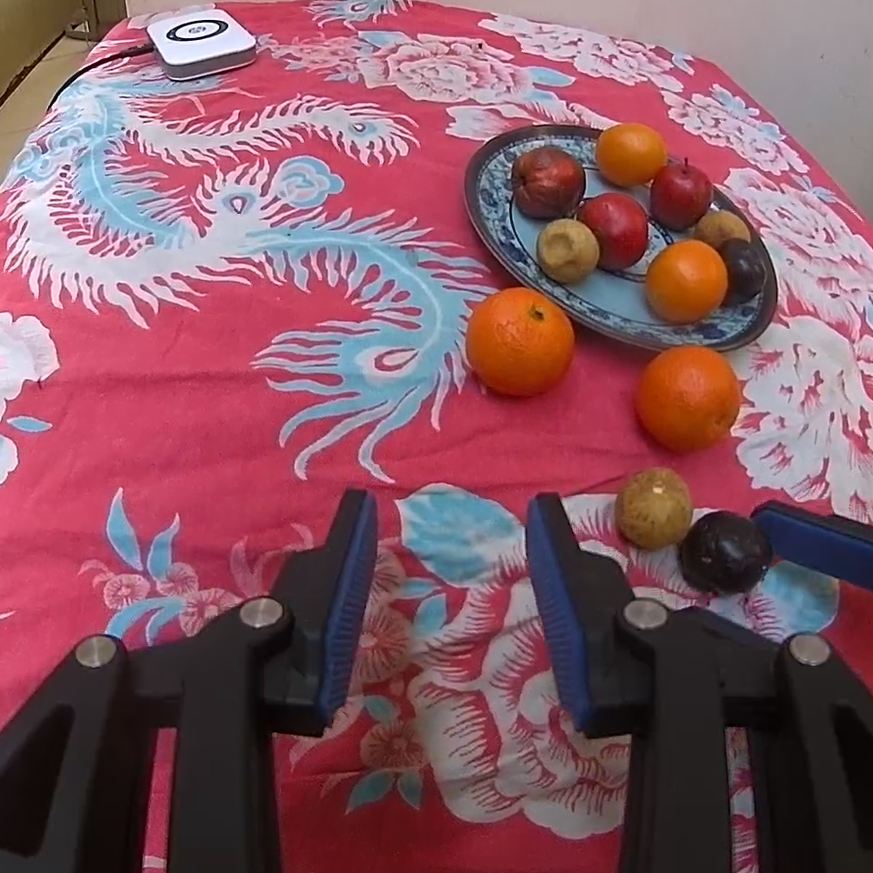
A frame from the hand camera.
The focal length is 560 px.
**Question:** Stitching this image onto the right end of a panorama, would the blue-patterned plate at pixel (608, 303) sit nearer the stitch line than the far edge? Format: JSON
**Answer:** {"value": "no"}

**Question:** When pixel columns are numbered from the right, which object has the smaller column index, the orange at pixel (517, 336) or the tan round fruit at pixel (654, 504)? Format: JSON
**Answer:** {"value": "the tan round fruit"}

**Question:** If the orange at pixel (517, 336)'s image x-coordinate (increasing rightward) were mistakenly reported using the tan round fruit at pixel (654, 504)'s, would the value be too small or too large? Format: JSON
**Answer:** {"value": "too large"}

